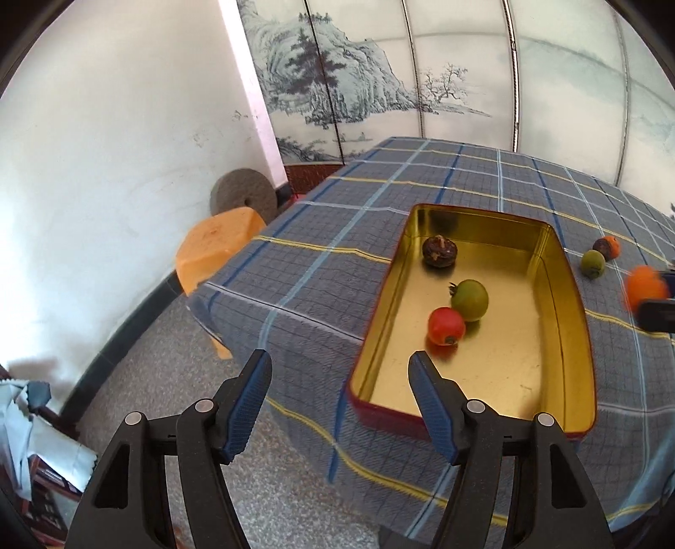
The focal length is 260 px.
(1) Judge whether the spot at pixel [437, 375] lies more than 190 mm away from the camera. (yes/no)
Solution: No
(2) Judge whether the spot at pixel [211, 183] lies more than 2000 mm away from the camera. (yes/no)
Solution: No
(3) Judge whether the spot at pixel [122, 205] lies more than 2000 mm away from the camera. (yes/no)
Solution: No
